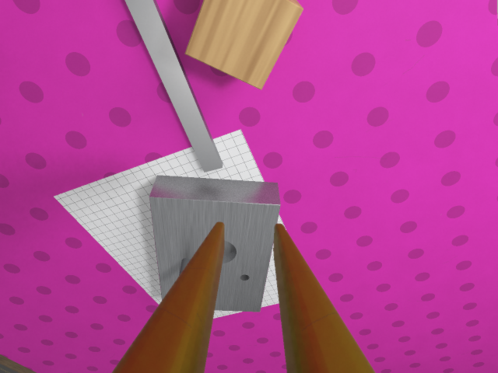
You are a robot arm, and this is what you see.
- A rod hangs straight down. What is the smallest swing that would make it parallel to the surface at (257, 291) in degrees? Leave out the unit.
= 90
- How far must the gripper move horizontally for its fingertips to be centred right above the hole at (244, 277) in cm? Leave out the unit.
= 20.0
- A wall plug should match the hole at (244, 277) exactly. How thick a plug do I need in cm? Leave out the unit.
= 1.0
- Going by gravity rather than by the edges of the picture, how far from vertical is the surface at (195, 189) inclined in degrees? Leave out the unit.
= 0
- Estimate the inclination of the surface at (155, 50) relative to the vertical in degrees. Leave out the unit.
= 90
